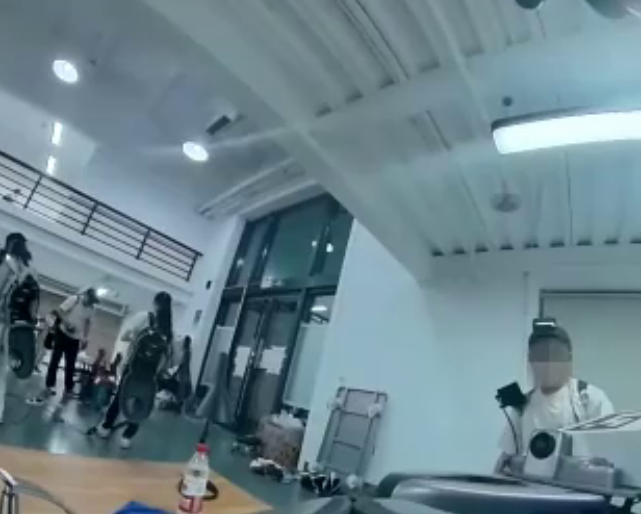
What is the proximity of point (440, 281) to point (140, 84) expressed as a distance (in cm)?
465.4

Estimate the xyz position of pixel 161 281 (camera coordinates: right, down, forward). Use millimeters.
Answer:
(-3017, 365, 5742)

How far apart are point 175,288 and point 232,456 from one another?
3795 mm

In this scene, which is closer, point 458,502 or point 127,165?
point 458,502

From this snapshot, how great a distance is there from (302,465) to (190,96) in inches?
193.76

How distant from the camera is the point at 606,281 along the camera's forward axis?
7.161 ft

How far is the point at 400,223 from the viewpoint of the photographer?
8.979 feet

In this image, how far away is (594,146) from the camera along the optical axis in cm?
157.6

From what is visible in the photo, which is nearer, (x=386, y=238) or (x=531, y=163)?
(x=531, y=163)

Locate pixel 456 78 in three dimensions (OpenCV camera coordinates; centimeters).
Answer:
(65.9, -94.5, 150.6)

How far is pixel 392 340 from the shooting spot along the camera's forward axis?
3.13 metres

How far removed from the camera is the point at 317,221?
516.0 centimetres

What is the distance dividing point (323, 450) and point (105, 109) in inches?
225.64

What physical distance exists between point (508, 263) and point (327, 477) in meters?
2.72

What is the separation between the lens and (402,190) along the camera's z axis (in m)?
2.49

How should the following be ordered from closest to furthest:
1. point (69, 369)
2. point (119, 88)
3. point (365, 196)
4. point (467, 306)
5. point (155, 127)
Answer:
point (365, 196)
point (467, 306)
point (69, 369)
point (119, 88)
point (155, 127)

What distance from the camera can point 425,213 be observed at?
2671mm

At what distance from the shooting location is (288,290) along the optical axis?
470.6 centimetres

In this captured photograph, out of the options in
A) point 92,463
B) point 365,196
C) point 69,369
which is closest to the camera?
point 92,463

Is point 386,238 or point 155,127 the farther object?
point 155,127

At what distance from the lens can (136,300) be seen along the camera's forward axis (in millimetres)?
5409

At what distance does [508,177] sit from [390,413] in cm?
229.4

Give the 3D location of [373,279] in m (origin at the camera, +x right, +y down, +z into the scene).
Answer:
(0.616, 0.255, 3.652)
